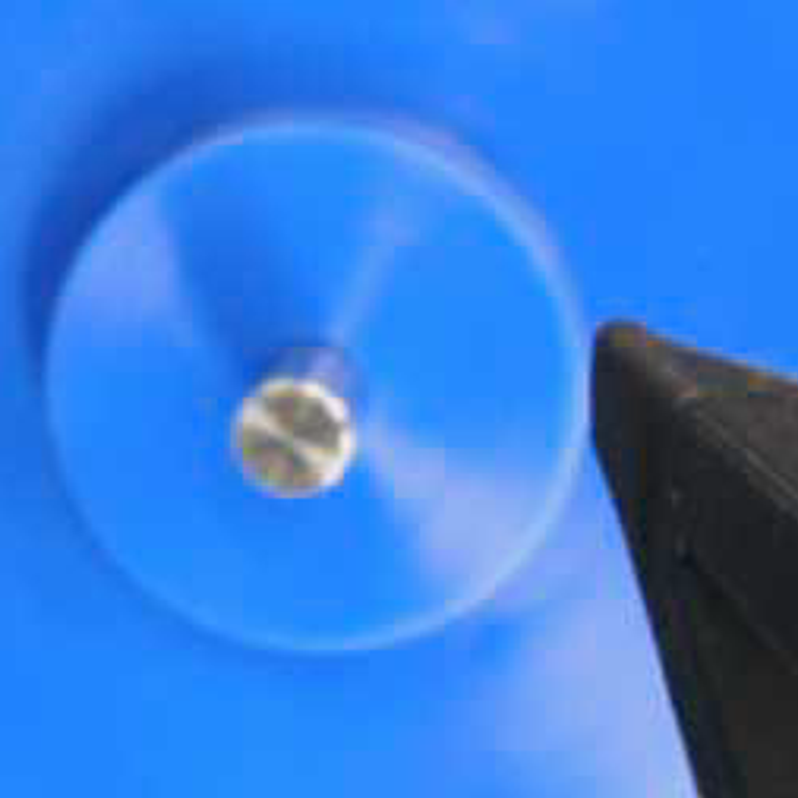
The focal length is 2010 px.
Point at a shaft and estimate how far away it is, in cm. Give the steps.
Location: (288, 433)
Endpoints: (294, 351), (294, 496)
Apparent size = 496 - 351 = 145 px
True size ~ 1.5 cm
Depth = focal length * true size / apparent size = 2010 * 1.5 / 145 = 20.8 cm
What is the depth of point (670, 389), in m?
0.140
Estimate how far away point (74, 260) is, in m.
0.219
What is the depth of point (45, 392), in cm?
21.9
